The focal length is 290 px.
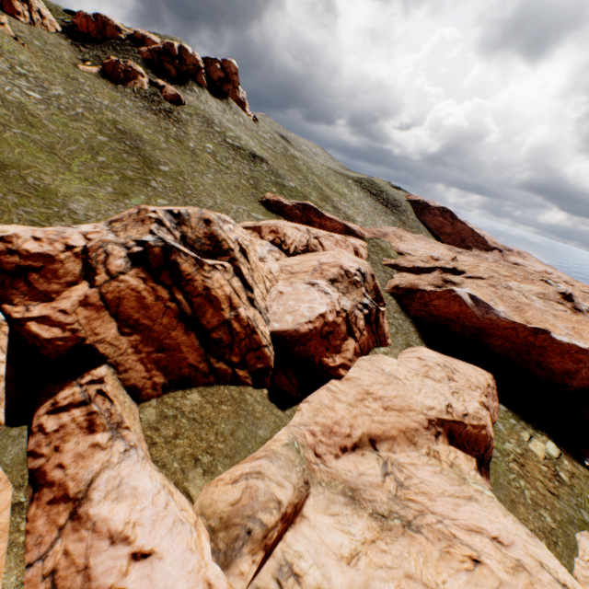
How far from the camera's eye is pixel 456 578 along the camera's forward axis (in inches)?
490

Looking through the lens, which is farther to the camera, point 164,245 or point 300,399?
point 300,399

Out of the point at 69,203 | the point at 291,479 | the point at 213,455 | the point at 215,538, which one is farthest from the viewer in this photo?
the point at 69,203

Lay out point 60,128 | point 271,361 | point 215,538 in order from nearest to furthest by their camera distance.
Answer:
point 215,538, point 271,361, point 60,128

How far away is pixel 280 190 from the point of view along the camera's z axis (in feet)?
159

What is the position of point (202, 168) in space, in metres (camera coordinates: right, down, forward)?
(-12.52, -17.18, 40.28)

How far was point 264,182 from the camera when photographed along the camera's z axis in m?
47.7

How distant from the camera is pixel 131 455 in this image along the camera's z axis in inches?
517

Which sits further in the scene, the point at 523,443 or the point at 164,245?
the point at 523,443

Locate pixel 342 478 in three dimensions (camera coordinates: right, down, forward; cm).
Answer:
(278, 1055, 1692)

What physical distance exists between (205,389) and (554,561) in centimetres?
1920

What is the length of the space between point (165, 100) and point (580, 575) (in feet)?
227

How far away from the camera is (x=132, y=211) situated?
19469 millimetres

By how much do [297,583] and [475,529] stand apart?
29.0 feet

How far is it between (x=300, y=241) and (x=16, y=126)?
2843 centimetres

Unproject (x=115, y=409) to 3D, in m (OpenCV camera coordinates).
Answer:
(-8.34, 5.34, 13.73)

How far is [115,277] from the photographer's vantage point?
15711 mm

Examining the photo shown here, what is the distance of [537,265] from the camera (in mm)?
79562

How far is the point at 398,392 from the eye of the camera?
22297 mm

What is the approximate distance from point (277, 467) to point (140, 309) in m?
11.0

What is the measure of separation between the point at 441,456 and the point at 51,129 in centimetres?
4489

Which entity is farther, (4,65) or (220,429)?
(4,65)

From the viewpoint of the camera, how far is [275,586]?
11.3 m
